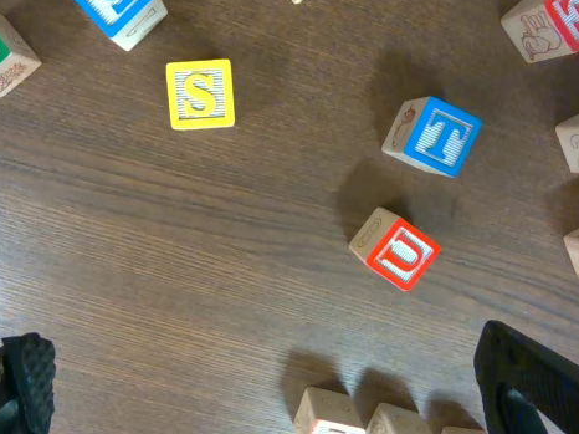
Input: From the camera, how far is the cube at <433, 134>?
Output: 19.6 centimetres.
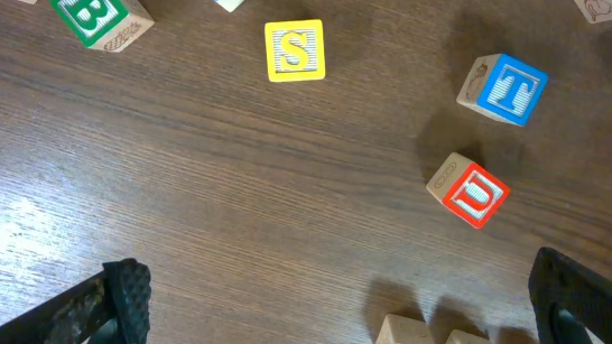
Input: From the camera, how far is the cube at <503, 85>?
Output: 19.5 centimetres.
